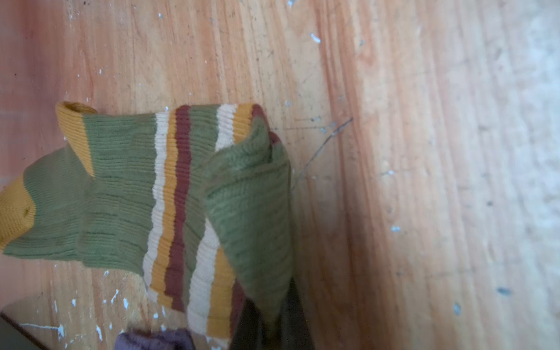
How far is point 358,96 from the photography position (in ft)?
0.27

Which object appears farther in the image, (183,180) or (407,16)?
(183,180)

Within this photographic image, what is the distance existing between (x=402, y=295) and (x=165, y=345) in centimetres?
12.3

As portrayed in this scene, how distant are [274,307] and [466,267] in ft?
0.19

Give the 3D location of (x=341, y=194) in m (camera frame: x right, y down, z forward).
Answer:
(0.023, 0.006, 0.088)

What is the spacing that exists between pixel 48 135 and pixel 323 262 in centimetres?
27.6

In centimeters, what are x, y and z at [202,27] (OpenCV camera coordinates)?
(-4.0, -7.1, 11.4)

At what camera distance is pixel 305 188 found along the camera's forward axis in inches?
3.73

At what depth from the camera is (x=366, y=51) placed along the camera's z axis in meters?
0.08

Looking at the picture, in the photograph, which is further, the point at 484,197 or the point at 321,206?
the point at 321,206

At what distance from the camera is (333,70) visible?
8.6 centimetres

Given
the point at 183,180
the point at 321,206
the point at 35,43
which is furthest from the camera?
the point at 35,43

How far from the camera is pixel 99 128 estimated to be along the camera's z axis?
141mm

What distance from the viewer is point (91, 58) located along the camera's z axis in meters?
0.17

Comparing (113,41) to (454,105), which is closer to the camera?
(454,105)

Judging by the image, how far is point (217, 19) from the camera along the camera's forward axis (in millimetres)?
109

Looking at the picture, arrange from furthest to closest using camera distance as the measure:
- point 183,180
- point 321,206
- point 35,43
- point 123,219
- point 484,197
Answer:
point 35,43 → point 123,219 → point 183,180 → point 321,206 → point 484,197

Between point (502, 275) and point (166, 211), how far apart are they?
0.449 ft

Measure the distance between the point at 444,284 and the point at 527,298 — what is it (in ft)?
0.06

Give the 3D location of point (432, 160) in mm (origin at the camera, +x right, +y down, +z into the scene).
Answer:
(47, -4, 75)

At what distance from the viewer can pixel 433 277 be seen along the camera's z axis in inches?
3.05

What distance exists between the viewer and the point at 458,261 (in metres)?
0.07

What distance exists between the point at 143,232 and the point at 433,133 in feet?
0.49
